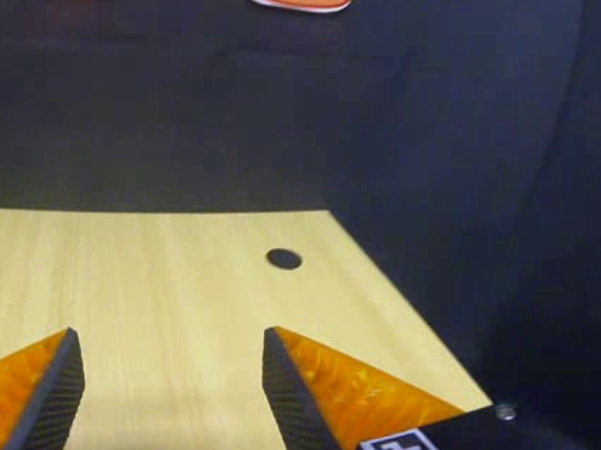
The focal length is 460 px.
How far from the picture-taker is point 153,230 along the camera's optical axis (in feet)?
2.075

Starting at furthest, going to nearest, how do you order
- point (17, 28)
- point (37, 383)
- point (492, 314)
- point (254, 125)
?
point (492, 314) → point (254, 125) → point (17, 28) → point (37, 383)

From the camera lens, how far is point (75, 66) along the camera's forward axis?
45.0 cm

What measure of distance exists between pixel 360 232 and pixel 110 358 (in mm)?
524

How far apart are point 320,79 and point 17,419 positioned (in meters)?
0.580

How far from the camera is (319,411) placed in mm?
109

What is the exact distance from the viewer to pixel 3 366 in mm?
107

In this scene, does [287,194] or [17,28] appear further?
[287,194]

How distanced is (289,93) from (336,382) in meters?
0.524

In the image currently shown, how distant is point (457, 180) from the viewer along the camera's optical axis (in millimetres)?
818

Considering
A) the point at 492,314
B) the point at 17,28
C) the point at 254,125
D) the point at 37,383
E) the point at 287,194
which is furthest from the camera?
the point at 492,314

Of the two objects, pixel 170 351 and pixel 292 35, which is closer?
pixel 170 351

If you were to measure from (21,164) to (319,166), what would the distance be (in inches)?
17.31

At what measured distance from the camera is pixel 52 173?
1.777ft

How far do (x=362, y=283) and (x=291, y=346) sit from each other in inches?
19.77

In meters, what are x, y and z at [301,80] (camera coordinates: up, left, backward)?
(0.216, -0.007, -0.577)

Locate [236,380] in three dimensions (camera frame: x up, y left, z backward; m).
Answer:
(-0.181, 0.054, -0.433)

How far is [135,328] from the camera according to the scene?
459mm

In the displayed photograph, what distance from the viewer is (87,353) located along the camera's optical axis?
40.7cm

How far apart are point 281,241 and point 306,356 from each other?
0.546m

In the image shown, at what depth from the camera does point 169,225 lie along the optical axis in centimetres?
65.4

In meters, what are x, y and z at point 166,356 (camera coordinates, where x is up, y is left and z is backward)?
(-0.160, 0.128, -0.437)

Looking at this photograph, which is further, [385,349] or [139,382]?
[385,349]
